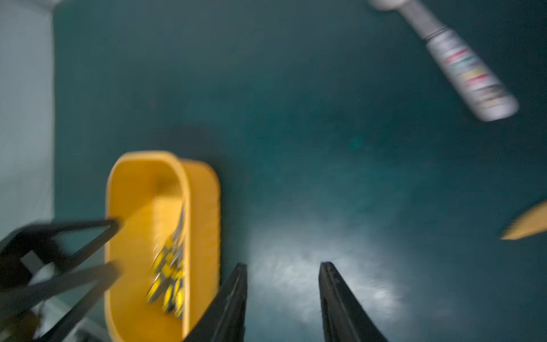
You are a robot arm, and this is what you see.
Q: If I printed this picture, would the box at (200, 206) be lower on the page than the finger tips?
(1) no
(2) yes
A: 1
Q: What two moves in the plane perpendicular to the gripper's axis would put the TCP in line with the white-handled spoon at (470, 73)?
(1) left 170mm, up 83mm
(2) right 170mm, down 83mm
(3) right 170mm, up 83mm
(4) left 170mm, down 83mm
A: 3
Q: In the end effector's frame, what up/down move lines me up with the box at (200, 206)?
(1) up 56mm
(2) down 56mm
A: 2
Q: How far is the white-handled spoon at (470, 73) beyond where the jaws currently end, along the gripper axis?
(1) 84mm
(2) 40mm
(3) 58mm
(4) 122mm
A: 4
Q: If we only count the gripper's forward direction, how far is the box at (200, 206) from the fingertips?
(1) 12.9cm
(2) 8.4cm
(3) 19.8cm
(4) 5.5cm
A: 1
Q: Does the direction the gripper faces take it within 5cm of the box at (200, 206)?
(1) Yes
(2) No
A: 2
